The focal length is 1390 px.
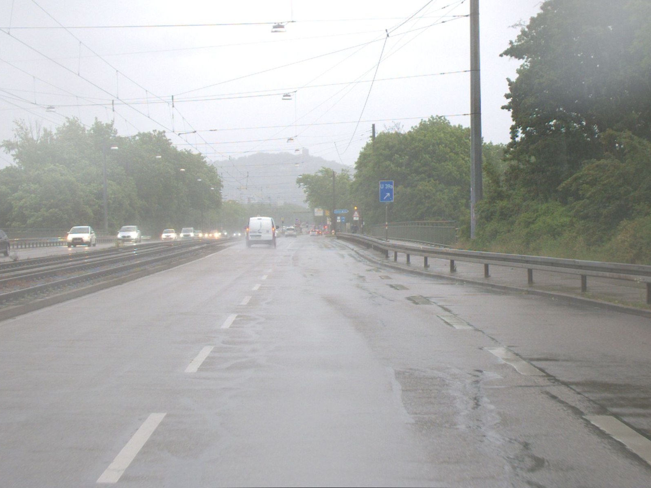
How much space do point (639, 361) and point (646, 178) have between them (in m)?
24.5

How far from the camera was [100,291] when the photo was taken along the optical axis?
2949cm

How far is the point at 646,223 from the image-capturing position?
118ft

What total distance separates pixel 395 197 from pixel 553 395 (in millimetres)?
47958

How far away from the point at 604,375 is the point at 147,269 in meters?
26.2

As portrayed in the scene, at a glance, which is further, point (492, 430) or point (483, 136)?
point (483, 136)

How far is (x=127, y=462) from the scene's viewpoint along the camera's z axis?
8984mm

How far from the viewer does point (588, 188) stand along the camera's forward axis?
4039cm

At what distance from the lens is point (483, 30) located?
195 feet

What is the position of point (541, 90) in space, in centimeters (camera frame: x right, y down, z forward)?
(734, -521, 4744)

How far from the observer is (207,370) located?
14392 mm

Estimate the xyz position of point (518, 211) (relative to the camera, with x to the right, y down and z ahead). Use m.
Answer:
(7.61, -1.27, 54.91)

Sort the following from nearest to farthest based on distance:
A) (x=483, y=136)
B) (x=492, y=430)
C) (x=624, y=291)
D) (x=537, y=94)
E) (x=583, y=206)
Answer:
(x=492, y=430)
(x=624, y=291)
(x=583, y=206)
(x=537, y=94)
(x=483, y=136)

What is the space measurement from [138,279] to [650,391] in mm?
23793

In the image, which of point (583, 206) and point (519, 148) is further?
point (519, 148)

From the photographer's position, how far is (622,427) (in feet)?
35.2

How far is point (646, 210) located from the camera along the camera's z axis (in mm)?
38629

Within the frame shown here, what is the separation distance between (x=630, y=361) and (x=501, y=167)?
41541 millimetres

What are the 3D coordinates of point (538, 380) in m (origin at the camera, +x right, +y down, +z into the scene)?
(2.14, 1.36, 14.00)

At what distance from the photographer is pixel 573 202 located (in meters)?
47.6

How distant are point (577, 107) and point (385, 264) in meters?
14.8

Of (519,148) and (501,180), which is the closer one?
(519,148)

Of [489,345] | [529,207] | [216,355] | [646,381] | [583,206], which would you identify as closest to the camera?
[646,381]
